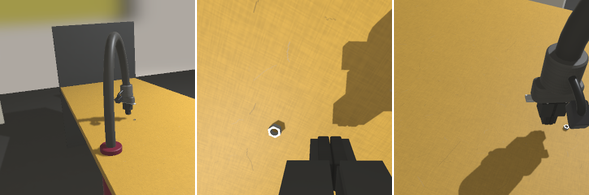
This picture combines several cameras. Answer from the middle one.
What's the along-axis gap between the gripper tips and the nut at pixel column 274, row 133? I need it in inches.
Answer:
0.9
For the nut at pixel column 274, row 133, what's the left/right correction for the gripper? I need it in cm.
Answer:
left 4.5
